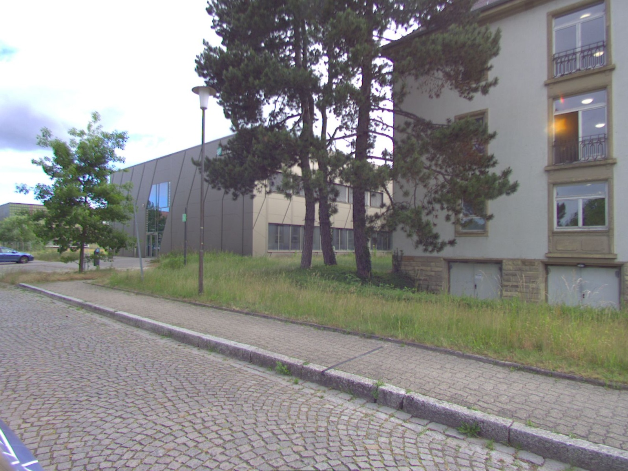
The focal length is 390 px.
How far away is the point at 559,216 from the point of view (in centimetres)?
1620

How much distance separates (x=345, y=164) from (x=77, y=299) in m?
8.97

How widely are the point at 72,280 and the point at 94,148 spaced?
6.55m

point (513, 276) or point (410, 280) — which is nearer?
point (513, 276)

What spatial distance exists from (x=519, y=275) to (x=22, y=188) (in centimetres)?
2189

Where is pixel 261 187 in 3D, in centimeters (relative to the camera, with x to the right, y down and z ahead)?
(-196, -176, 1473)

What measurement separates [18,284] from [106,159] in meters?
6.57

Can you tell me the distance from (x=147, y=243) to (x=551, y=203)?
36301 millimetres

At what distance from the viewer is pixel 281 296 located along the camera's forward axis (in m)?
8.99

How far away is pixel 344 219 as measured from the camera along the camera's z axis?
3721 centimetres

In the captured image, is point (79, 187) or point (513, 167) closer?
point (513, 167)

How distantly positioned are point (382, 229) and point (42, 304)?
33.4 feet

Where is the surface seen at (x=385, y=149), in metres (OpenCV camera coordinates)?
(2.41, -2.83, 13.34)

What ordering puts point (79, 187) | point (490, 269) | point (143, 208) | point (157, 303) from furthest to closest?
point (143, 208)
point (79, 187)
point (490, 269)
point (157, 303)

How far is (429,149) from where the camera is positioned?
13427mm

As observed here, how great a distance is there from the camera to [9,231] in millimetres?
71402

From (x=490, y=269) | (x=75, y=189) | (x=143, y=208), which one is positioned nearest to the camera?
(x=75, y=189)

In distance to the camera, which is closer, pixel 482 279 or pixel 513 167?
pixel 513 167

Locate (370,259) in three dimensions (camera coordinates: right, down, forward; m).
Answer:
(2.61, 1.09, 18.13)

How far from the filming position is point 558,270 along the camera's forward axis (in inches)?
640

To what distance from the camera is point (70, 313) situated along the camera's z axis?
9514 millimetres

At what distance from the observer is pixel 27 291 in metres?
13.9

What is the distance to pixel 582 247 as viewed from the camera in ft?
50.6
